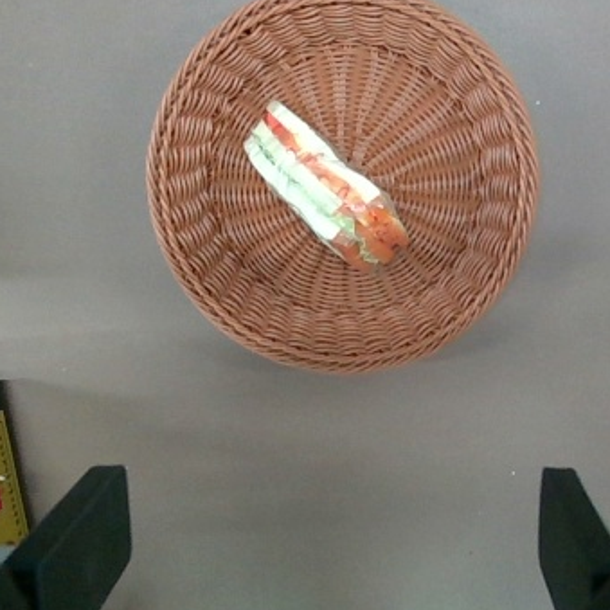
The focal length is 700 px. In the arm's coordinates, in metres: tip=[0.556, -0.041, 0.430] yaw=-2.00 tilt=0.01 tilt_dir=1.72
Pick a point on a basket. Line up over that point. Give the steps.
Basket: pixel (396, 83)
Spot straight below the gripper: (374, 246)
Offset right in the image ≈ 0.016 m
Offset up in the image ≈ 0.118 m
Image right, in the arm's axes = (cos(yaw), sin(yaw)) = (cos(-2.00), sin(-2.00)) = (-0.416, -0.909)
Image up, in the arm's axes = (-sin(yaw), cos(yaw)) = (0.909, -0.416)
Move = offset right × image right + offset up × image up = 0.016 × (-0.416, -0.909) + 0.118 × (0.909, -0.416) = (0.101, -0.064) m
Target = tip + move = (0.556, -0.041) + (0.101, -0.064) = (0.657, -0.105) m
Distance to move = √(0.101² + (-0.064)²) = 0.120 m
Lined up to begin with (within 0.02 m)? 0.120 ≥ 0.02, so no
